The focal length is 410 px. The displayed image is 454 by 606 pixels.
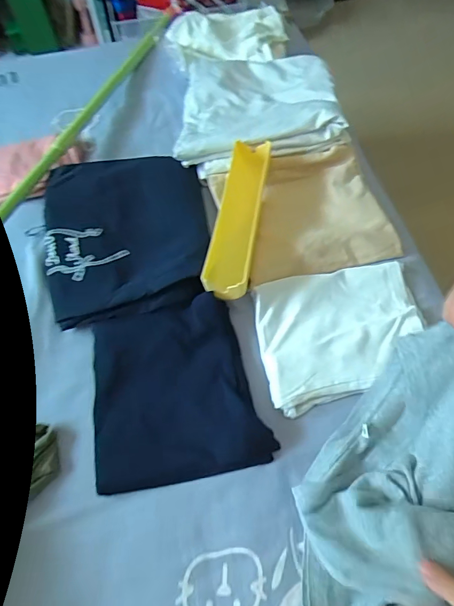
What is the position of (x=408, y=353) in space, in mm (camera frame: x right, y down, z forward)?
(186, 52, 421)

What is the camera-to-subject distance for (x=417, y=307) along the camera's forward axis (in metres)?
0.547

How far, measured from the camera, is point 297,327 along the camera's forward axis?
1.764 feet

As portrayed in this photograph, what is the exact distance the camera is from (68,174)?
63.8cm

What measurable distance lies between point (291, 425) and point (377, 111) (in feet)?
5.822

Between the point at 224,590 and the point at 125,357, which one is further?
the point at 125,357

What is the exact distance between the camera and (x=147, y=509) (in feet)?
1.486

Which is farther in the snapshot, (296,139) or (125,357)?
(296,139)

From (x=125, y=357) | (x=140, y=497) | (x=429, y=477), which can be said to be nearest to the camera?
(x=429, y=477)

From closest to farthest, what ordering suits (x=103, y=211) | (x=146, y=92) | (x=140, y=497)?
1. (x=140, y=497)
2. (x=103, y=211)
3. (x=146, y=92)

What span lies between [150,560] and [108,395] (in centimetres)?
18.2

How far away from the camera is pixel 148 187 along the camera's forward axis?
65.0 centimetres

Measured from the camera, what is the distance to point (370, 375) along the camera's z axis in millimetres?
503

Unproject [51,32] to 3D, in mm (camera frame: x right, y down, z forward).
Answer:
(-604, -931, 1415)

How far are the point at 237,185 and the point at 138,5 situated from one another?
104.7 cm

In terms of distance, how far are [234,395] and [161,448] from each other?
0.105 m

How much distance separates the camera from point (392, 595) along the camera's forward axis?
0.336 m

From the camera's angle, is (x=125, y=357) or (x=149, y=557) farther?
(x=125, y=357)

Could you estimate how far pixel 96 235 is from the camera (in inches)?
22.94

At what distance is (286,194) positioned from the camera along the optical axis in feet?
2.190

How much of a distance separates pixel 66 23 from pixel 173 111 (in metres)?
1.002

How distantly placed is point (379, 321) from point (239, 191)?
10.65 inches

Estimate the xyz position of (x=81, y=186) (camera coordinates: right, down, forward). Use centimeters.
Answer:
(-22.2, -17.8, 62.7)
